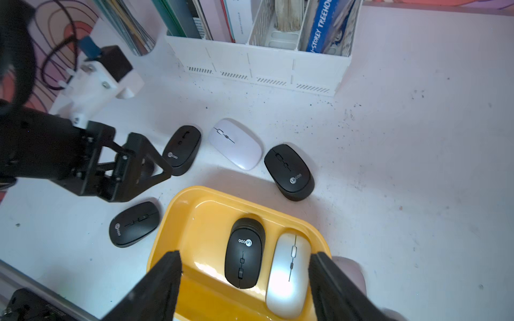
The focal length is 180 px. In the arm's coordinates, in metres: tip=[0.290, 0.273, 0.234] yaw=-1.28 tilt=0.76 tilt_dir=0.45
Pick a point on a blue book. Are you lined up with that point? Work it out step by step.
Blue book: at (323, 24)
Going straight down, the gripper lands at: (269, 231)
Error right in the picture ≈ 0.092 m
Error up in the picture ≈ 0.284 m
Picture right, in the arm's axes = (cos(yaw), sin(yaw)) = (cos(-1.28), sin(-1.28)) = (0.287, -0.958)
Picture up, in the arm's axes = (-sin(yaw), cos(yaw)) = (0.958, 0.287)
Move = error right × picture right + error up × picture up = 0.092 × (0.287, -0.958) + 0.284 × (0.958, 0.287) = (0.298, -0.007) m
Target = tip + move = (0.290, 0.273) + (0.298, -0.007) = (0.588, 0.266) m
Distance to move = √(0.298² + (-0.007)²) = 0.298 m
Lined up (within 0.02 m)? 0.298 ≥ 0.02, so no
